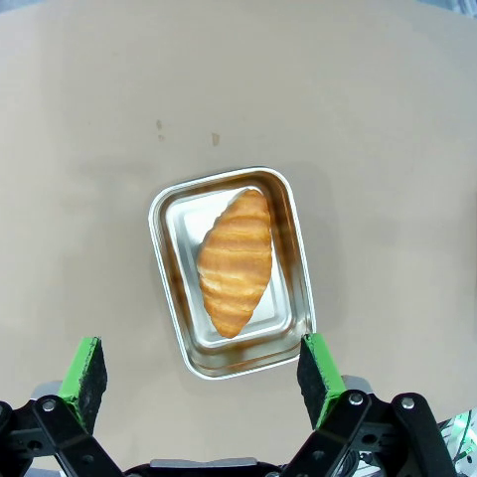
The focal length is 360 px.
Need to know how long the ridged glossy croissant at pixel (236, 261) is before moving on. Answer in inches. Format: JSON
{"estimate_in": 5.3}
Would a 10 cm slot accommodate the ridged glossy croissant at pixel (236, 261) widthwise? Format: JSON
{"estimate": true}
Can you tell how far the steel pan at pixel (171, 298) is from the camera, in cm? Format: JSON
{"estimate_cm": 34.2}
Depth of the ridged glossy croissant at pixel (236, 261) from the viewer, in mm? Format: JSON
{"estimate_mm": 320}
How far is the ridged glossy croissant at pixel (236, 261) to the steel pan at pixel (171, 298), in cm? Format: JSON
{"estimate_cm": 7.3}
